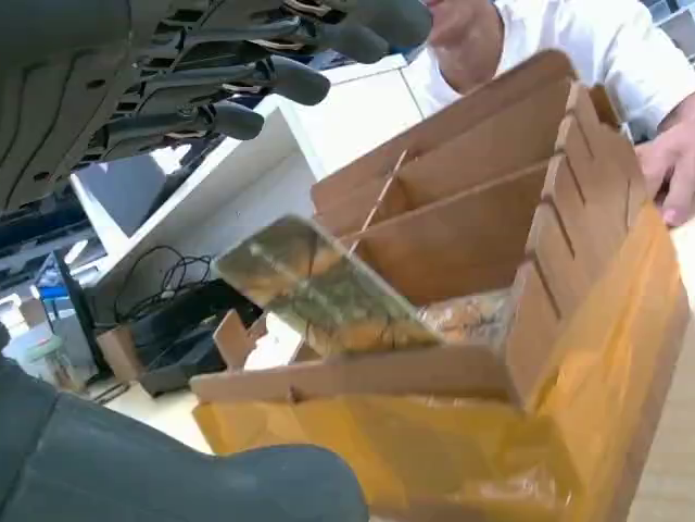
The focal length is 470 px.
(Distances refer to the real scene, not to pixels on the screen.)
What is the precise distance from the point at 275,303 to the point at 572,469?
94 millimetres

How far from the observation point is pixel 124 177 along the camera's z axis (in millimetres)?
624

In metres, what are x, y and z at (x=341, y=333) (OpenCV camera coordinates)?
(-0.002, 0.023, 0.152)

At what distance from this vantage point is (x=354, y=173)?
29.8cm

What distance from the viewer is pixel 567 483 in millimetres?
121

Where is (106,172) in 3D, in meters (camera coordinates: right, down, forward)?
(-0.346, -0.127, 0.652)

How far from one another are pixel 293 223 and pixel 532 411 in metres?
0.075

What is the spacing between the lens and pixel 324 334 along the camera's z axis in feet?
0.514

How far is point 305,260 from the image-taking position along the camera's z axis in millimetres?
130

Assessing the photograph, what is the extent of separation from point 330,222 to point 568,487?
0.651 feet

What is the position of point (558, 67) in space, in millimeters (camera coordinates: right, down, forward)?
(93, -85, 215)

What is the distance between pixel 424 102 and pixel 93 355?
714 millimetres

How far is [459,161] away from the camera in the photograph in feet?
0.769

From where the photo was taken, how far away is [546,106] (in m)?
0.204

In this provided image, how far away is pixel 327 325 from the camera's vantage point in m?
0.152

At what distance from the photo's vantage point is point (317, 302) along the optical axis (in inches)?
5.65

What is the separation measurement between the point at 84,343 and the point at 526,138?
0.858m
